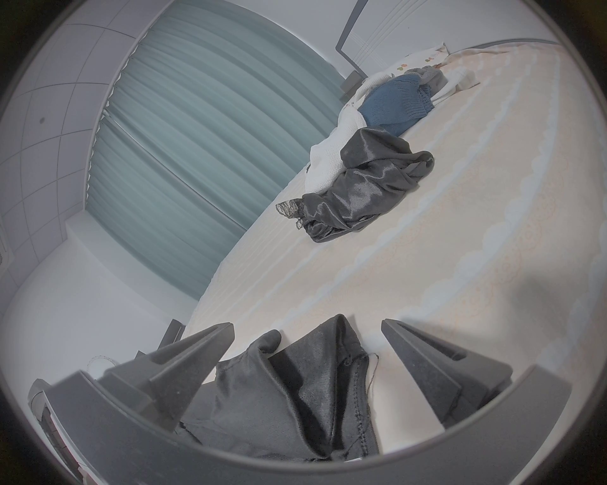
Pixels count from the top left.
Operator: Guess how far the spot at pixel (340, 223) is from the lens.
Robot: 20.4 centimetres
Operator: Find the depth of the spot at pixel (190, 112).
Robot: 103.1 centimetres
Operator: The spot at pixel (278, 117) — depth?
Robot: 114.9 centimetres
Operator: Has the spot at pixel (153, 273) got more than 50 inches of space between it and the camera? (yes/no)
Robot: Yes
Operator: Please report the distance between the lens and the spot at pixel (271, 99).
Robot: 107.0 centimetres
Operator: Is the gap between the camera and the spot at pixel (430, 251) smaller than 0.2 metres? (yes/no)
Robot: Yes
